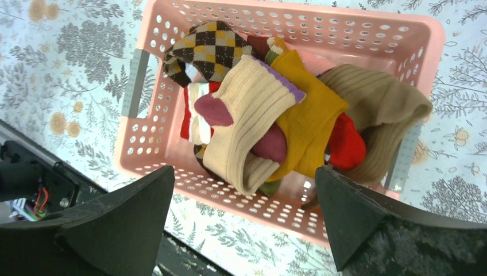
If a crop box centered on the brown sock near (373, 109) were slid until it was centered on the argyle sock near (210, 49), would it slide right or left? left
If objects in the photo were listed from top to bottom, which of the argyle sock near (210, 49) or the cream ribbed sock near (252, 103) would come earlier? the argyle sock
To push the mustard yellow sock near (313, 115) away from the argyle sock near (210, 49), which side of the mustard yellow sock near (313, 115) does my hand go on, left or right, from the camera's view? left
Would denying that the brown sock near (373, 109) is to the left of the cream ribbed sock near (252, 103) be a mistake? no
